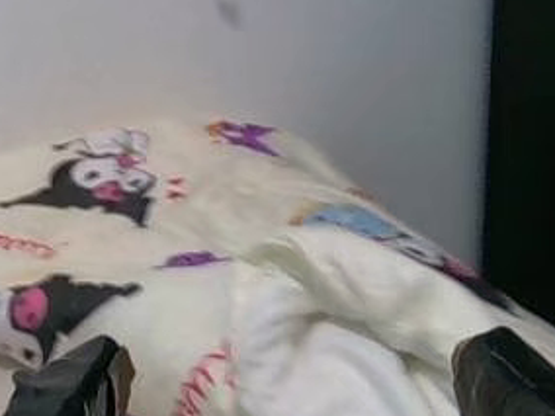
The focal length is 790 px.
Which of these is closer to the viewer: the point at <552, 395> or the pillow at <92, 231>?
the point at <552, 395>
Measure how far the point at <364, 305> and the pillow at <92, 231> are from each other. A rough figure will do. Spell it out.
forty-six centimetres
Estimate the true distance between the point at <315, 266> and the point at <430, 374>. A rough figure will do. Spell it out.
eleven centimetres
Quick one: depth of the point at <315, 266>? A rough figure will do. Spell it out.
fifty-six centimetres
